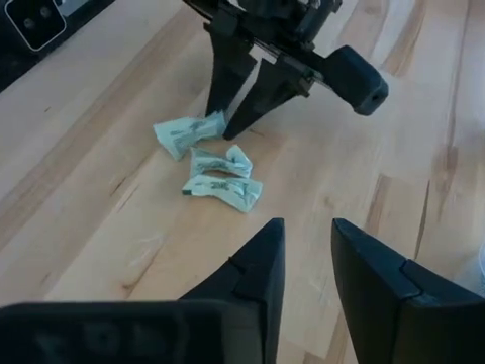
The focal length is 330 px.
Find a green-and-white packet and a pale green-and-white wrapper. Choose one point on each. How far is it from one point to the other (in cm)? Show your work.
Green-and-white packet: at (235, 165), depth ≈ 25.4 cm
Pale green-and-white wrapper: at (179, 132), depth ≈ 26.9 cm
Offset in the image plane ≈ 5.6 cm
Depth offset = 26.9 − 25.4 = 1.5 cm
Distance = √(offset in the image plane² + depth offset²) = √(5.6² + 1.5²) = 5.8 cm
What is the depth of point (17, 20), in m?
0.26
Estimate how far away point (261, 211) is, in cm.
25.3
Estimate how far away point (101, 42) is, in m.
0.31
